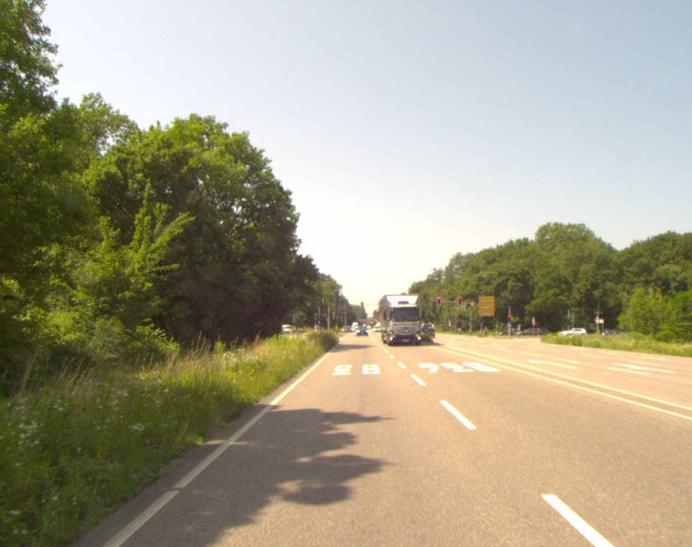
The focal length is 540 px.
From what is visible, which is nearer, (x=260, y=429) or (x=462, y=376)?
(x=260, y=429)

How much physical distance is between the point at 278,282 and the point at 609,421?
95.9ft

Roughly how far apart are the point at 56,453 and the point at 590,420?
786cm

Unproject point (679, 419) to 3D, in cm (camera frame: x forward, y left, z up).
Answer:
(898, -570, -250)

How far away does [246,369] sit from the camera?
14.1m

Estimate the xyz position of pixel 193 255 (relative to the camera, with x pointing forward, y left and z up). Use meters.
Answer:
(32.35, 8.96, 0.94)

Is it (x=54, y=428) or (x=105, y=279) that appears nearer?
(x=54, y=428)

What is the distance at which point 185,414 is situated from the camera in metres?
8.32

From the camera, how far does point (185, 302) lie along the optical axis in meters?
35.0

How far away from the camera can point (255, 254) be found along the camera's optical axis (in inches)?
1458

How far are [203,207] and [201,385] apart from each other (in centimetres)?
2298

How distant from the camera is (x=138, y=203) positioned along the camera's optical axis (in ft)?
98.1

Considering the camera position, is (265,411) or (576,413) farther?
(265,411)

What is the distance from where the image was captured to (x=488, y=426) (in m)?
8.48

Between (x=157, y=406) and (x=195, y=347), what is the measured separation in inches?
912

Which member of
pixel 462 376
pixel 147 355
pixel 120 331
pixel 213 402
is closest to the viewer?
pixel 213 402

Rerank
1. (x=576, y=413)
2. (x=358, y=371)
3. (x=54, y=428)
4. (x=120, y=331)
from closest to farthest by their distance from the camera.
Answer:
(x=54, y=428) < (x=576, y=413) < (x=358, y=371) < (x=120, y=331)

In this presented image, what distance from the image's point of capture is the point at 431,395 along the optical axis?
12343 millimetres

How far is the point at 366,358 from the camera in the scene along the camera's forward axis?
26744 millimetres

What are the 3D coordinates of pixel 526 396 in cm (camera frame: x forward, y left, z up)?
(1181, -402, -276)

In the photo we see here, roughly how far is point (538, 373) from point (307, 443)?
12.3m

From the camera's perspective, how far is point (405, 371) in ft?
62.5

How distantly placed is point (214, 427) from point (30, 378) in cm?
1068
